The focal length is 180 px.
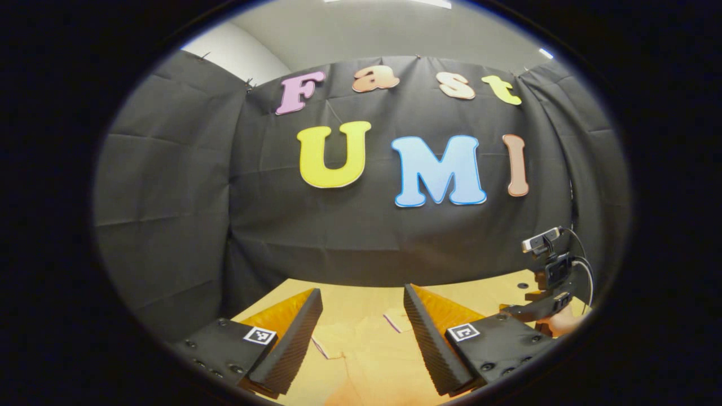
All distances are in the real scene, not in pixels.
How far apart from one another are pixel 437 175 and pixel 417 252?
36.4cm

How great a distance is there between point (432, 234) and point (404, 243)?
0.12m

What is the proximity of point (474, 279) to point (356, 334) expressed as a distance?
58.3cm

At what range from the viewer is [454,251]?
660 millimetres

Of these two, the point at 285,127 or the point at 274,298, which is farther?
the point at 285,127

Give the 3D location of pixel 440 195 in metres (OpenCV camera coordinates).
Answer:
(0.316, -0.054, 0.670)

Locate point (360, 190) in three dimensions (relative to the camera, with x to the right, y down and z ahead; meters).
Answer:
(-0.003, -0.079, 0.740)

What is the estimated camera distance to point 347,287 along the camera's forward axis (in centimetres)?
71.5

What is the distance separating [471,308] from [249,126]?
1.54m

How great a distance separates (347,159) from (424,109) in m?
0.46

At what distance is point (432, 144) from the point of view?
68.5cm

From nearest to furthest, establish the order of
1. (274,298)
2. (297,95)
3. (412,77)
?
(274,298) < (412,77) < (297,95)

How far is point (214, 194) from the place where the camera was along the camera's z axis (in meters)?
0.80

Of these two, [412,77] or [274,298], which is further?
[412,77]

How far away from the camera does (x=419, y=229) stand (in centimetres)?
68.7

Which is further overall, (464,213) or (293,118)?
(293,118)

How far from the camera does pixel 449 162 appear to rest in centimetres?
65.8

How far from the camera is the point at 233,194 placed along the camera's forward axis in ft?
2.87

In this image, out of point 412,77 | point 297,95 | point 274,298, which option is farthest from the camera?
point 297,95

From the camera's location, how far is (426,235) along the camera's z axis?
2.235 ft

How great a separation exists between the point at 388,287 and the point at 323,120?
3.086ft

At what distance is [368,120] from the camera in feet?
2.48

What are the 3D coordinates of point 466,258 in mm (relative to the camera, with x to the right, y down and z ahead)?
(452, 247, 652)
